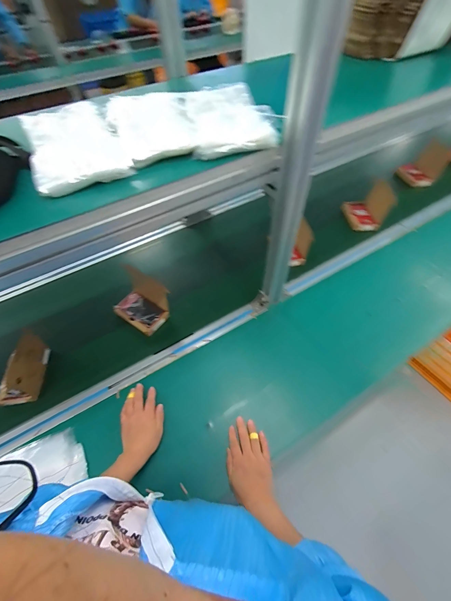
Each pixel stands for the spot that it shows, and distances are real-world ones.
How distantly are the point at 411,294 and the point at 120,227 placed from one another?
80.8cm

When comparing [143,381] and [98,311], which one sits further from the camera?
[98,311]

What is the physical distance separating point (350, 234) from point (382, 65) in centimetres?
44.3

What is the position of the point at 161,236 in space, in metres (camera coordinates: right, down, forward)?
(-0.224, -0.224, 0.939)

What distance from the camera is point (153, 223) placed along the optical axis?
410 millimetres

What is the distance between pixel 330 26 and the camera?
0.303 metres

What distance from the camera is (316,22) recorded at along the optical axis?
0.299m

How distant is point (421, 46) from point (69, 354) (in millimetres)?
1187

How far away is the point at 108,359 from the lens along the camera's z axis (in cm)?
68.5

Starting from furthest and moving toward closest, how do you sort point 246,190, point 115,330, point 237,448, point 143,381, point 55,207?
point 246,190 → point 115,330 → point 143,381 → point 237,448 → point 55,207

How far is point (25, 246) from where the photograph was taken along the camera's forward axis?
1.090 feet

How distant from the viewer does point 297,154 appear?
1.354 feet

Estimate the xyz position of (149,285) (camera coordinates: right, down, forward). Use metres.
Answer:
(-0.216, -0.041, 0.758)

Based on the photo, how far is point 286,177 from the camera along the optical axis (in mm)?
450

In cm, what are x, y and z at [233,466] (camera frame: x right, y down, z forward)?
(1.5, 31.8, 51.2)

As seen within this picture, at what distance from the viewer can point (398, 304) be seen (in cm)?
76.1

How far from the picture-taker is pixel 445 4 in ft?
1.967

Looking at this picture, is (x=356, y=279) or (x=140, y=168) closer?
(x=140, y=168)

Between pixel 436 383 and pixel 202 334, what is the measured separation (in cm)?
133.8

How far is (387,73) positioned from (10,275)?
945 mm

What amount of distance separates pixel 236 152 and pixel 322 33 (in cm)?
16.2

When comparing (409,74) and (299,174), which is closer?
(299,174)

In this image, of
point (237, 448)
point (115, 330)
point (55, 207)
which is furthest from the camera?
point (115, 330)
